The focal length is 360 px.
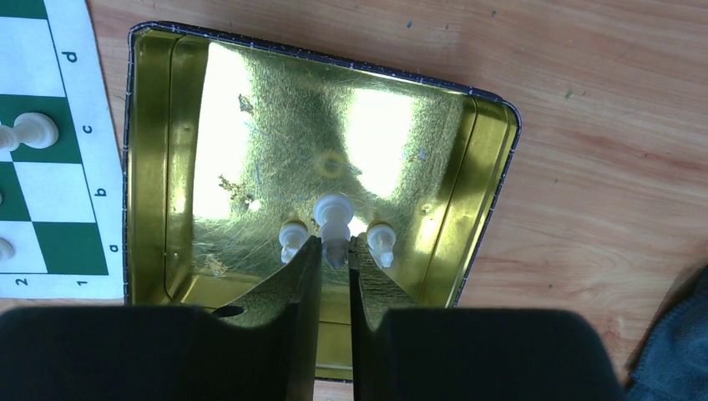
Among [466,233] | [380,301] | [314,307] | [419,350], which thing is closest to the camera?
[419,350]

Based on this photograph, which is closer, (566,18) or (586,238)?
(566,18)

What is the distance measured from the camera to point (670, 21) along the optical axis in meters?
0.20

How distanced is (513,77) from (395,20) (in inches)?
2.97

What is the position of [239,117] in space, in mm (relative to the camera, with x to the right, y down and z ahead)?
(-61, -45, 197)

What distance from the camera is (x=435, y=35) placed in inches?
7.61

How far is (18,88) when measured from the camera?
18.8 centimetres

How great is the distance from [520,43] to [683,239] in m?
0.19

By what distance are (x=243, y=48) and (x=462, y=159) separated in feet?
0.45

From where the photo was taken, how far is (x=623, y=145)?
8.80 inches

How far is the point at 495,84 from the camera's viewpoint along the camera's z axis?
0.673ft

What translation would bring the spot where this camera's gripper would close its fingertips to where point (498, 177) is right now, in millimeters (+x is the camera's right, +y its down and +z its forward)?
(76, -29, 20)

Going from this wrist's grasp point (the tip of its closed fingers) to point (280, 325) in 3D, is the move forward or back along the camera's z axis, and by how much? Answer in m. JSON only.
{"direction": "back", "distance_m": 0.089}

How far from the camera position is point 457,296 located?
0.624 ft

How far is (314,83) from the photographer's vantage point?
0.19m

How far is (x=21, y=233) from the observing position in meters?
0.22

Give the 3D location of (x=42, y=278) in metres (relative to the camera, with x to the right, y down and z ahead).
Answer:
(-0.198, 0.052, 0.229)

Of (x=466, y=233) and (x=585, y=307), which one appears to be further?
(x=585, y=307)

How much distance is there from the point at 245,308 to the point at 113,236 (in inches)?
7.63

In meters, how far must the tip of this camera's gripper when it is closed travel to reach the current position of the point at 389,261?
0.09

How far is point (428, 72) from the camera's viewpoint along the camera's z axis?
200 millimetres

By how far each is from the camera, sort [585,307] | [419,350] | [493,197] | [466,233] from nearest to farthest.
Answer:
[419,350]
[493,197]
[466,233]
[585,307]

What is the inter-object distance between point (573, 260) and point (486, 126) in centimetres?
13.2

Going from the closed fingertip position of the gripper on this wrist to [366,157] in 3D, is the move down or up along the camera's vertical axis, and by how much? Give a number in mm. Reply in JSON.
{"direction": "up", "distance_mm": 43}

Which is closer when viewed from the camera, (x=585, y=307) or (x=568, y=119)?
(x=568, y=119)

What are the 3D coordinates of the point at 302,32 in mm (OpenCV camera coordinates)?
(-25, -87, 189)

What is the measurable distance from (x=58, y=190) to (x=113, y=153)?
4.3cm
